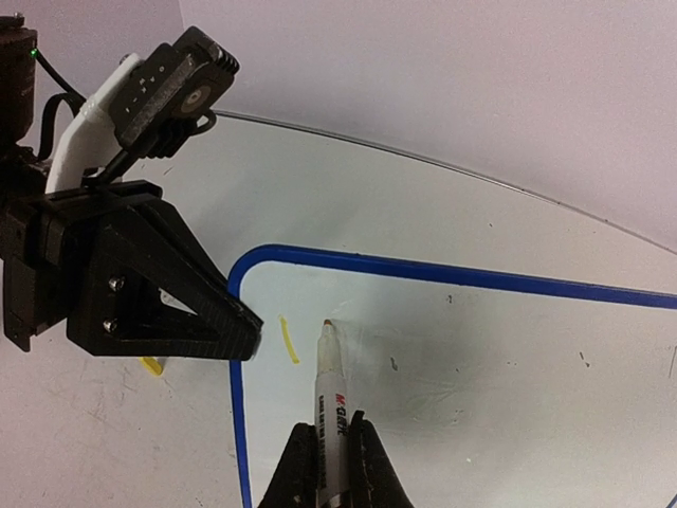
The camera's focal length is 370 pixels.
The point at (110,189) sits 14.7cm from the camera.
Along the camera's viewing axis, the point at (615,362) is 11.9cm out.
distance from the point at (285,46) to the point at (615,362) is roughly 64.0cm
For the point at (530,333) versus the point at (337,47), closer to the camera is the point at (530,333).
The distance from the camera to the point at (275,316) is 14.7cm.
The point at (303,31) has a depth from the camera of 52.8cm.
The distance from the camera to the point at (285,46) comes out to 56.5cm.
